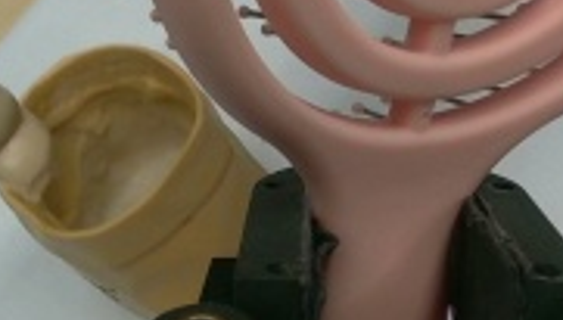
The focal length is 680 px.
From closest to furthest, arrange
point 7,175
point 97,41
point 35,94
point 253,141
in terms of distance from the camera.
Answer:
point 7,175 < point 35,94 < point 253,141 < point 97,41

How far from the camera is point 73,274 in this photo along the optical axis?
10.99 inches

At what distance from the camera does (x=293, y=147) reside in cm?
8.0

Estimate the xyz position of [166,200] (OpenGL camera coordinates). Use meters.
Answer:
(-0.032, -0.011, -0.190)

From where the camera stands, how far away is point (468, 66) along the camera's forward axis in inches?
2.90

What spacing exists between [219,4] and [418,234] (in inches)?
1.51

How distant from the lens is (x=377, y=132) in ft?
0.26

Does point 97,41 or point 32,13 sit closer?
point 97,41

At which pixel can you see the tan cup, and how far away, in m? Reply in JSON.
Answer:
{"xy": [116, 181], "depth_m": 0.254}

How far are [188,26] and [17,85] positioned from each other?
32.0 cm

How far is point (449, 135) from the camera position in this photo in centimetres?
8.0

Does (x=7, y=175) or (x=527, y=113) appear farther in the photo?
(x=7, y=175)

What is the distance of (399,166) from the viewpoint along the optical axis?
0.08 meters

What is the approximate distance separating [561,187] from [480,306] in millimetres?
163

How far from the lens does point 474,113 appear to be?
8.0 centimetres

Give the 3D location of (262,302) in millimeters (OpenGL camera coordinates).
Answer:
(-2, -16, -75)

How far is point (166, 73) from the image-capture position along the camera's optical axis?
21.5cm

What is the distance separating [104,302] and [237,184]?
88mm
